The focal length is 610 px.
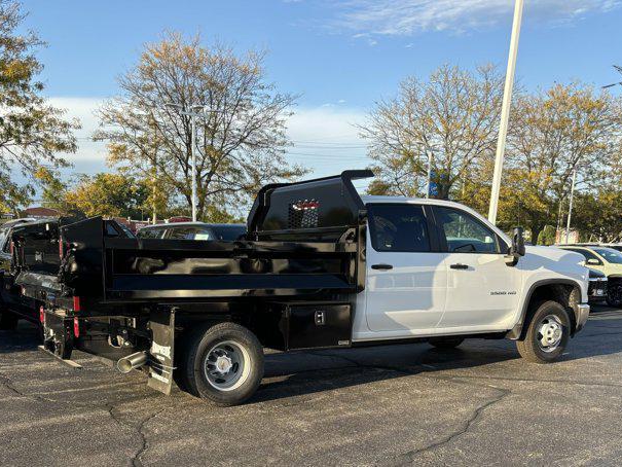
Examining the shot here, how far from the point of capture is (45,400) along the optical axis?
219 inches

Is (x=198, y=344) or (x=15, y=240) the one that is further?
(x=15, y=240)

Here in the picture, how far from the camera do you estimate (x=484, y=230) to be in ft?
24.0

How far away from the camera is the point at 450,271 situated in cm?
681

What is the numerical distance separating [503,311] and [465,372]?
0.88m

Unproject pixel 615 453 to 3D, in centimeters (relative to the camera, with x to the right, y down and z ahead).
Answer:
(223, 161, 447)

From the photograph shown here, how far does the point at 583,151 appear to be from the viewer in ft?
130

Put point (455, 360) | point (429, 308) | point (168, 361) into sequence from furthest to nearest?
point (455, 360) > point (429, 308) > point (168, 361)

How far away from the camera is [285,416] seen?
5.26 meters

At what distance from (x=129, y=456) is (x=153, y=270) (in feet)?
5.14

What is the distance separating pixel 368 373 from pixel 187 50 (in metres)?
24.4

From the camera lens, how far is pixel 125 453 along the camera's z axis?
425 cm

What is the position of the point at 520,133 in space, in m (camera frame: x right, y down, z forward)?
(12.77, -6.11, 37.10)

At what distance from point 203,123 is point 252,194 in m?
4.38

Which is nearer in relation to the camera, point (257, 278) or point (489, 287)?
point (257, 278)

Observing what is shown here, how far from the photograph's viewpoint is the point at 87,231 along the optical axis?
192 inches

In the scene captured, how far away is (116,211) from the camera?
114 feet

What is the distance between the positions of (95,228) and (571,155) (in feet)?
132

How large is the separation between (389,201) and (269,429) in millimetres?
2862

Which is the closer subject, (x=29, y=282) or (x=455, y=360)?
(x=29, y=282)

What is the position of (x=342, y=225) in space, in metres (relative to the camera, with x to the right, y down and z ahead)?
(0.33, -0.08, 6.35)

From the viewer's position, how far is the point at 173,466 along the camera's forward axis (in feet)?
13.2

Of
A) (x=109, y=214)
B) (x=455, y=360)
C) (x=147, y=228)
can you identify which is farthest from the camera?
(x=109, y=214)
